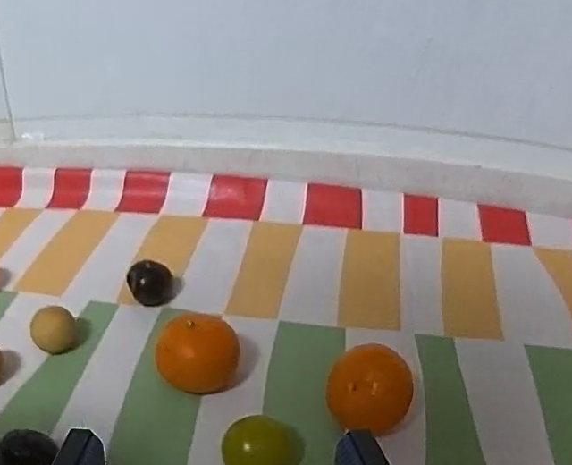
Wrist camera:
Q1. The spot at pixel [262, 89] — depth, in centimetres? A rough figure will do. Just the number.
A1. 41

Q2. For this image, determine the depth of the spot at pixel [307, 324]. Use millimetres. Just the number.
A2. 311

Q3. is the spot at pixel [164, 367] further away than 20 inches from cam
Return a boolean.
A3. false

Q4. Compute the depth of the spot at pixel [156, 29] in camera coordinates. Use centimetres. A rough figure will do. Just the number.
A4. 39

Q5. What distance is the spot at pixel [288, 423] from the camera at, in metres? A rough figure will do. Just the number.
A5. 0.25

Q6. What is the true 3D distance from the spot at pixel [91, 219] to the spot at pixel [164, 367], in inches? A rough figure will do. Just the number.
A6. 8

